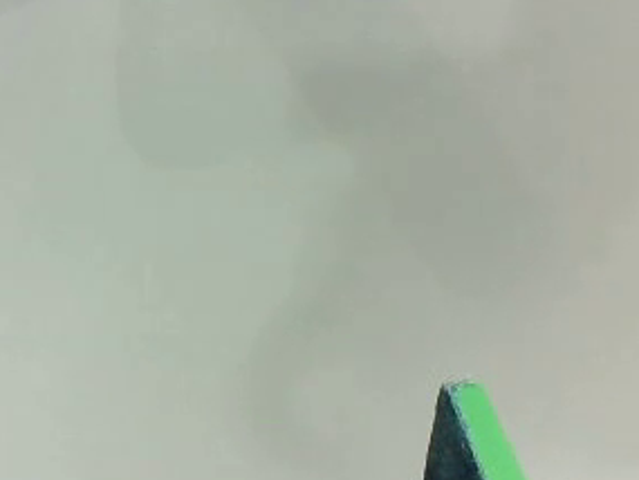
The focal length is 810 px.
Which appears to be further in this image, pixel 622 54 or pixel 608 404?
pixel 608 404

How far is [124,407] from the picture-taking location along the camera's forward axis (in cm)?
34.1

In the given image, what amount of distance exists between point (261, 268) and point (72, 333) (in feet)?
0.276

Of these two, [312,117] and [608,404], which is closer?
[312,117]

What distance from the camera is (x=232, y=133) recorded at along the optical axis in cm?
32.2

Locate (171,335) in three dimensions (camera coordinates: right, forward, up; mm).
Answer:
(-61, 336, -40)

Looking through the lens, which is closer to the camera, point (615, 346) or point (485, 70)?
point (485, 70)

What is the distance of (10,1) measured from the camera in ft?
0.988

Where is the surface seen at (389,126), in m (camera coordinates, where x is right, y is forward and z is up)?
(0.028, 0.328, 0.045)

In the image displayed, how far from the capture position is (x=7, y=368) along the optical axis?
332 millimetres

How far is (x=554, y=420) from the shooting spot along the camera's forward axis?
14.34 inches

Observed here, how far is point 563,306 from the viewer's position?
13.88 inches

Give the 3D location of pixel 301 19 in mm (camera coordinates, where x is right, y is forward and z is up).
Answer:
(-6, 315, 87)

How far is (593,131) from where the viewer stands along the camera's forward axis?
338mm

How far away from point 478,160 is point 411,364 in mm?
91

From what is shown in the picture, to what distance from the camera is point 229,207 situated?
12.90 inches

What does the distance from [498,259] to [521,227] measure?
0.016m

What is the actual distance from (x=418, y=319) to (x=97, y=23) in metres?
0.180

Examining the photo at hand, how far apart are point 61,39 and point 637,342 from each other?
0.286 metres

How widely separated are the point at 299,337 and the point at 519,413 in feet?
0.356

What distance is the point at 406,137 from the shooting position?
32.9 cm
